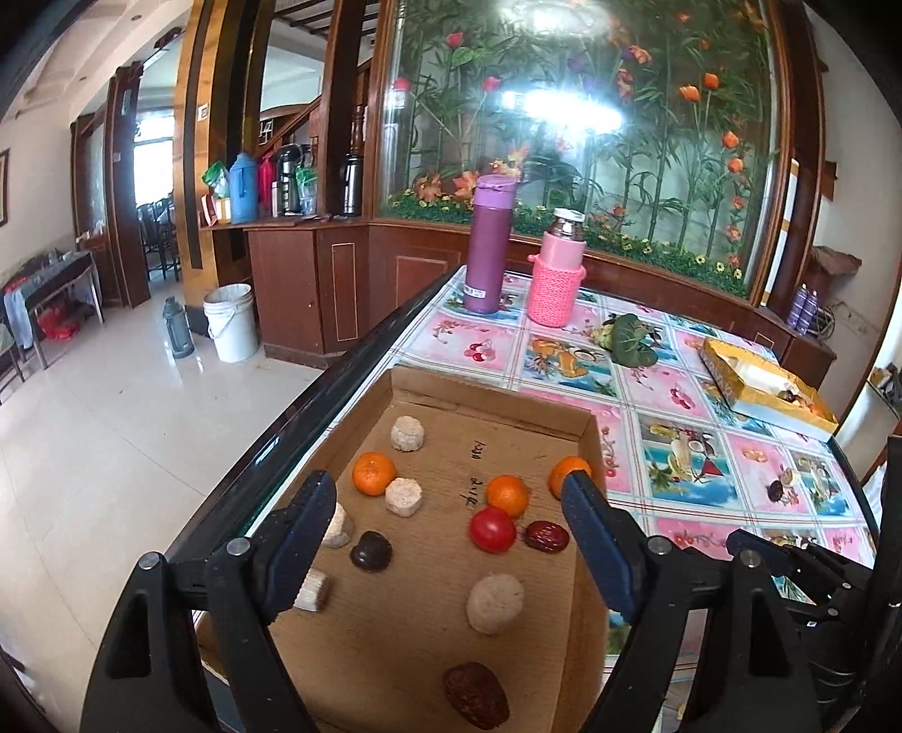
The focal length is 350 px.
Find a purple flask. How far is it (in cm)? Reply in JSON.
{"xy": [489, 248], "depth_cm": 50.0}
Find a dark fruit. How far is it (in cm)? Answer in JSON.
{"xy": [371, 551], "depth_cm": 19.0}
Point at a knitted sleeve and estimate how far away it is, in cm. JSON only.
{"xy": [556, 271], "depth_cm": 48.2}
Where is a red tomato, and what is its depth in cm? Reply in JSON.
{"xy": [492, 529], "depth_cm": 20.6}
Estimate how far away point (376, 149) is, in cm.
120.5
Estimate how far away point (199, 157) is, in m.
1.232
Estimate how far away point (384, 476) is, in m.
0.240
